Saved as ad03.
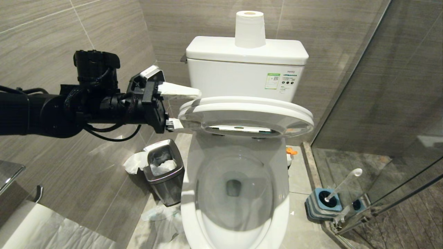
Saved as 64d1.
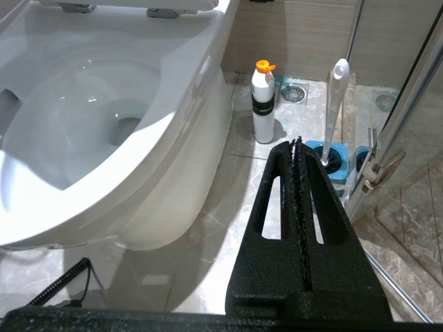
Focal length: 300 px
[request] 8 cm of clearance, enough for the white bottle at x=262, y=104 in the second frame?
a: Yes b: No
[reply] a: Yes
